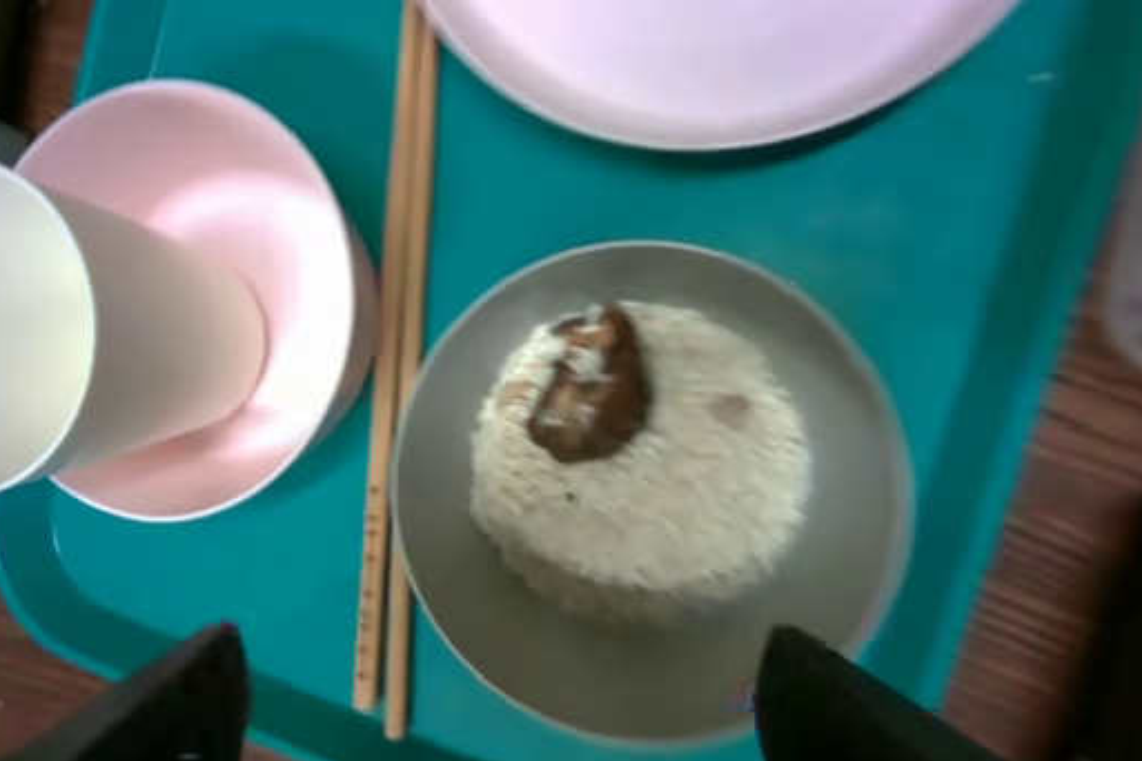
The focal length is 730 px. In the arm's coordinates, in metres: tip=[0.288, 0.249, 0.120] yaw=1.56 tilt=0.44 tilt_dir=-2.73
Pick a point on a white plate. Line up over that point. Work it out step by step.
White plate: pixel (729, 54)
Spot straight below the gripper: (575, 508)
Error right in the picture ≈ 0.042 m
Error up in the picture ≈ 0.128 m
Picture right, in the arm's axes = (cos(yaw), sin(yaw)) = (cos(1.56), sin(1.56)) = (0.011, 1.000)
Picture up, in the arm's axes = (-sin(yaw), cos(yaw)) = (-1.000, 0.011)
Move = error right · picture right + error up · picture up = 0.042 · (0.011, 1.000) + 0.128 · (-1.000, 0.011) = (-0.128, 0.043) m
New position = tip + move = (0.288, 0.249) + (-0.128, 0.043) = (0.160, 0.292) m
Distance to move = √((-0.128)² + 0.043²) = 0.135 m
Lined up before moving (within 0.02 m)? 0.135 ≥ 0.02, so no
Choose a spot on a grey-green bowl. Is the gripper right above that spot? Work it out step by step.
Grey-green bowl: pixel (840, 601)
Spot straight below the gripper: (575, 508)
Error right in the picture ≈ 0.066 m
Error up in the picture ≈ -0.015 m
Picture right, in the arm's axes = (cos(yaw), sin(yaw)) = (cos(1.56), sin(1.56)) = (0.011, 1.000)
Picture up, in the arm's axes = (-sin(yaw), cos(yaw)) = (-1.000, 0.011)
Move = error right · picture right + error up · picture up = 0.066 · (0.011, 1.000) + (-0.015) · (-1.000, 0.011) = (0.016, 0.066) m
New position = tip + move = (0.288, 0.249) + (0.016, 0.066) = (0.304, 0.315) m
Distance to move = √(0.016² + 0.066²) = 0.068 m
Lined up (within 0.02 m)? 0.068 ≥ 0.02, so no
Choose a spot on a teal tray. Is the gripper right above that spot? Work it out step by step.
Teal tray: pixel (1040, 265)
Spot straight below the gripper: (575, 508)
Error right in the picture ≈ 0.120 m
Error up in the picture ≈ 0.068 m
Picture right, in the arm's axes = (cos(yaw), sin(yaw)) = (cos(1.56), sin(1.56)) = (0.011, 1.000)
Picture up, in the arm's axes = (-sin(yaw), cos(yaw)) = (-1.000, 0.011)
Move = error right · picture right + error up · picture up = 0.120 · (0.011, 1.000) + 0.068 · (-1.000, 0.011) = (-0.067, 0.121) m
New position = tip + move = (0.288, 0.249) + (-0.067, 0.121) = (0.221, 0.370) m
Distance to move = √((-0.067)² + 0.121²) = 0.138 m
Lined up (within 0.02 m)? 0.138 ≥ 0.02, so no
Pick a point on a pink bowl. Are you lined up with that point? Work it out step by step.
Pink bowl: pixel (274, 223)
Spot straight below the gripper: (575, 508)
Error right in the picture ≈ -0.096 m
Error up in the picture ≈ 0.086 m
Picture right, in the arm's axes = (cos(yaw), sin(yaw)) = (cos(1.56), sin(1.56)) = (0.011, 1.000)
Picture up, in the arm's axes = (-sin(yaw), cos(yaw)) = (-1.000, 0.011)
Move = error right · picture right + error up · picture up = -0.096 · (0.011, 1.000) + 0.086 · (-1.000, 0.011) = (-0.087, -0.095) m
New position = tip + move = (0.288, 0.249) + (-0.087, -0.095) = (0.201, 0.154) m
Distance to move = √((-0.087)² + (-0.095)²) = 0.129 m
Lined up (within 0.02 m)? 0.129 ≥ 0.02, so no
